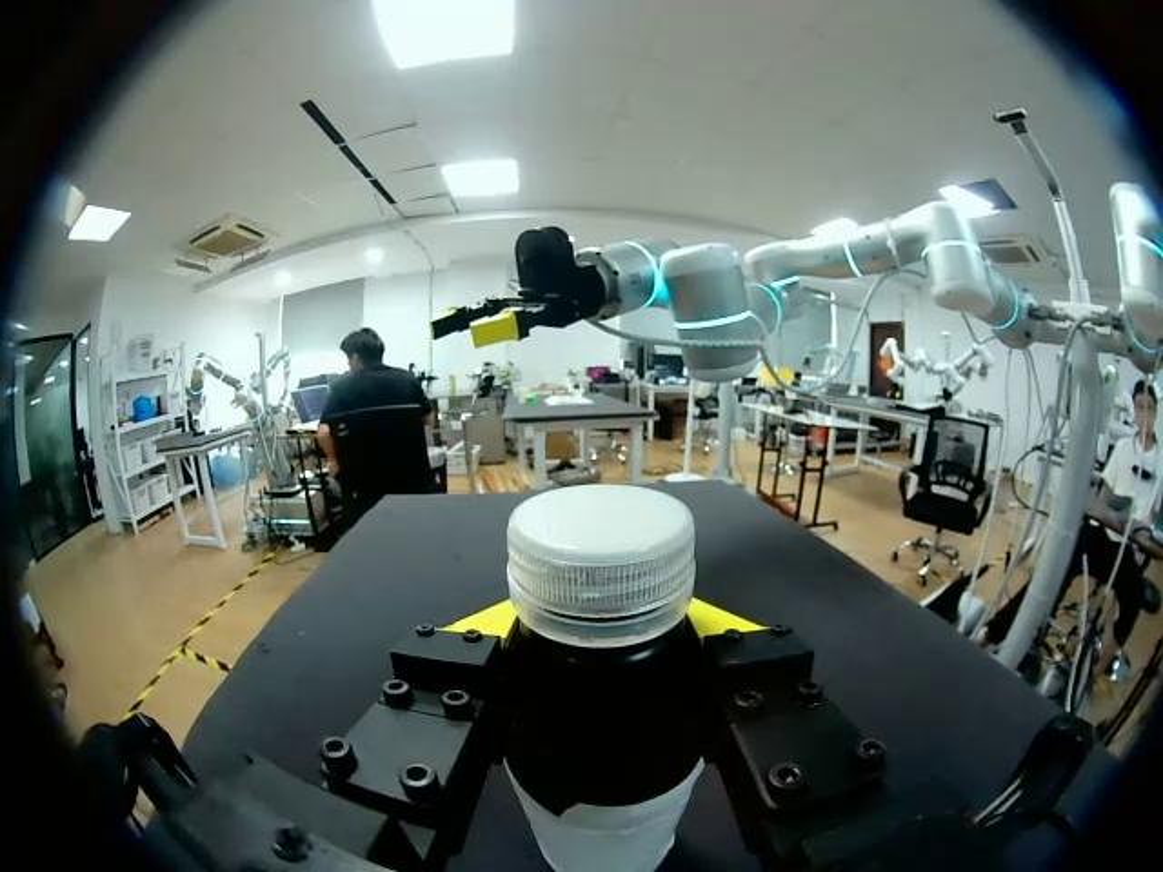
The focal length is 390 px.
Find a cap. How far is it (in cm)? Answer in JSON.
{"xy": [600, 553], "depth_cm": 7.6}
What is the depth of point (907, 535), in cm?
218.9
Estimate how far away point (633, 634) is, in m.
0.080
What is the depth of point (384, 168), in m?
1.798
